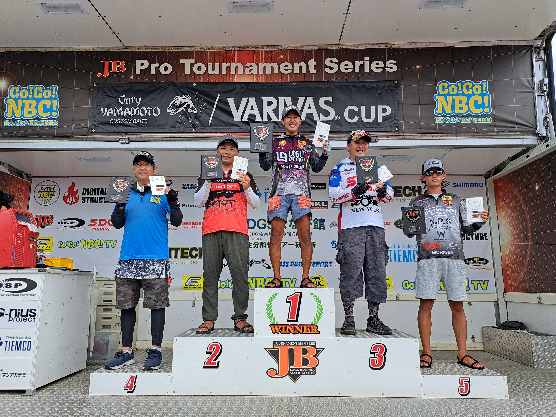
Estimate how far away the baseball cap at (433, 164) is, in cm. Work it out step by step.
Edges: (421, 169), (442, 164)
Real size ~ 19.5 cm
Apparent size = sqrt((442 - 421)**2 + (169 - 164)**2) = 22 px
Focal length ~ 390 px
Distance = focal length * real size / apparent size = 390 * 19.5 / 22 = 345.7 cm
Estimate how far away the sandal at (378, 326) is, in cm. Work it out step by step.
Edges: (365, 330), (391, 330)
Real size ~ 21.4 cm
Apparent size = 391 - 365 = 26 px
Distance = focal length * real size / apparent size = 390 * 21.4 / 26 = 321.0 cm
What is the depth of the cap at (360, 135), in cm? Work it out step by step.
Edges: (347, 139), (371, 137)
Real size ~ 21.4 cm
Apparent size = sqrt((371 - 347)**2 + (139 - 137)**2) = 24 px
Distance = focal length * real size / apparent size = 390 * 21.4 / 24 = 347.8 cm
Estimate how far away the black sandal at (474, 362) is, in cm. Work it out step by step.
Edges: (456, 357), (484, 367)
Real size ~ 24.6 cm
Apparent size = sqrt((484 - 456)**2 + (367 - 357)**2) = 30 px
Distance = focal length * real size / apparent size = 390 * 24.6 / 30 = 319.8 cm
